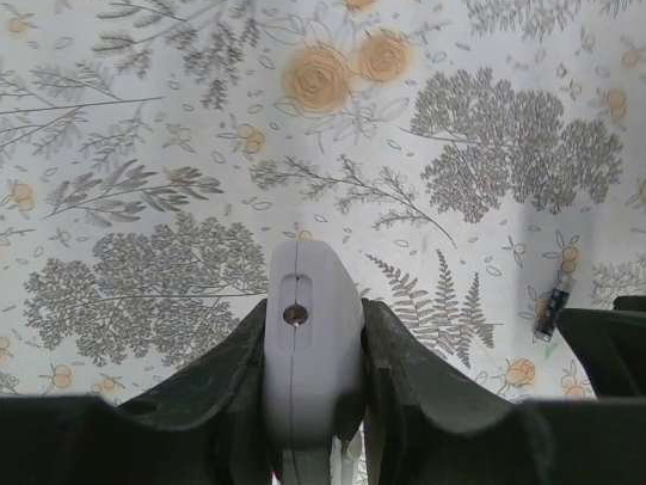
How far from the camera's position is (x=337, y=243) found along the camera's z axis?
1.032 ft

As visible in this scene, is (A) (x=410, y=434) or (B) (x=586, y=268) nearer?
(A) (x=410, y=434)

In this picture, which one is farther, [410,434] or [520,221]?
[520,221]

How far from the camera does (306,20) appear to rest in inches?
11.82

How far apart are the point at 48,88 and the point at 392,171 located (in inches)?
8.31

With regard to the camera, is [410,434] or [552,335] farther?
[552,335]

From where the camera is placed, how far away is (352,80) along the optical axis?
0.303 meters

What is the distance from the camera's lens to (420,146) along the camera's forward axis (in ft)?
1.006

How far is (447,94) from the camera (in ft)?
0.994

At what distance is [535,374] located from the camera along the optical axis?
321 millimetres

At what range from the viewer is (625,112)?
0.989 feet

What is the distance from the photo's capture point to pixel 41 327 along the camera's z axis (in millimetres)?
326

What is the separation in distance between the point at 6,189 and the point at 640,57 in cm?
39.0

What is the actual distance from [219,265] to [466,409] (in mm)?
259

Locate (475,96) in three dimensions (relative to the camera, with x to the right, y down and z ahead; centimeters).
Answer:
(9.1, -8.7, 30.2)

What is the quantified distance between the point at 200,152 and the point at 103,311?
0.117 metres

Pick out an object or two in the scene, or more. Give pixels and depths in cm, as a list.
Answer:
- remote control [309, 373]: 9.8 cm

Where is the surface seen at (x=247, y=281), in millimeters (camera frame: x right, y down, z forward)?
(-46, 24, 319)
